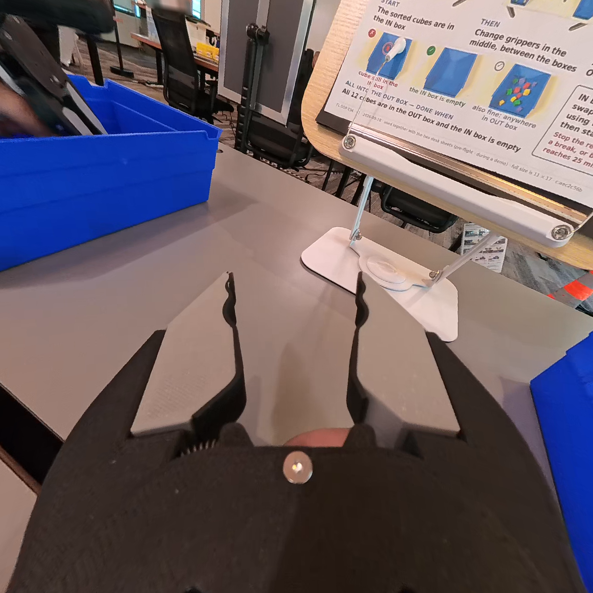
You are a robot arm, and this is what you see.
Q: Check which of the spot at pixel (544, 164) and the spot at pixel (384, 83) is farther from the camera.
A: the spot at pixel (384, 83)
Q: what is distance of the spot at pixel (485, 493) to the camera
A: around 50 millimeters
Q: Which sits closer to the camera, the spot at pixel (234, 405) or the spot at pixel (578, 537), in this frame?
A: the spot at pixel (234, 405)
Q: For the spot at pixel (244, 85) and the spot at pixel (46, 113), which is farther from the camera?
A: the spot at pixel (244, 85)
